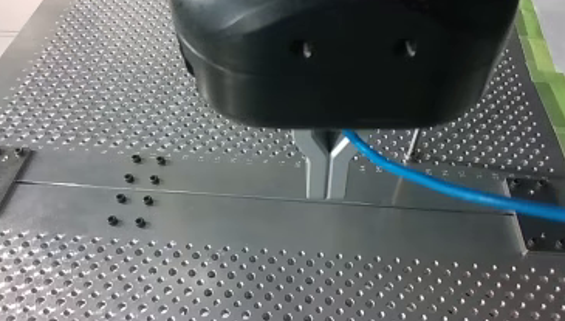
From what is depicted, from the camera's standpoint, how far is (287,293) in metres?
0.466

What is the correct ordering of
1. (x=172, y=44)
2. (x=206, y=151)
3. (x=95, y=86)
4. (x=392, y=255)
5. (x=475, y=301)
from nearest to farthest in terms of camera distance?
1. (x=475, y=301)
2. (x=392, y=255)
3. (x=206, y=151)
4. (x=95, y=86)
5. (x=172, y=44)

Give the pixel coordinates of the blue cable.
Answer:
(460, 191)

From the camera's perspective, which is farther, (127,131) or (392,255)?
(127,131)

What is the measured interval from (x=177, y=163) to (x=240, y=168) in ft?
0.255

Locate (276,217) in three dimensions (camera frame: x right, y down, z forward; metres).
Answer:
(-0.007, 0.064, 0.525)

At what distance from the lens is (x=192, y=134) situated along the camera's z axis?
61.0cm

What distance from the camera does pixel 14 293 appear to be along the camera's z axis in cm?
46.6

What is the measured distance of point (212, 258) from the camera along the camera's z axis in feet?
1.623

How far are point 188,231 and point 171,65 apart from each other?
294 millimetres

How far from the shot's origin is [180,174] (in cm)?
56.5

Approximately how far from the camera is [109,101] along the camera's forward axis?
0.649 metres

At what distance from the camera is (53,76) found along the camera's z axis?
2.237 feet

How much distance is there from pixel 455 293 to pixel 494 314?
39 millimetres

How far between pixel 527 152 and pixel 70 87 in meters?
0.617

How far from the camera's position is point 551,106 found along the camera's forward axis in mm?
648

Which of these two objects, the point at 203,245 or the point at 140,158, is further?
the point at 140,158

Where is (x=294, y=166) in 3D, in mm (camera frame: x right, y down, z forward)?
(15, 8, 574)
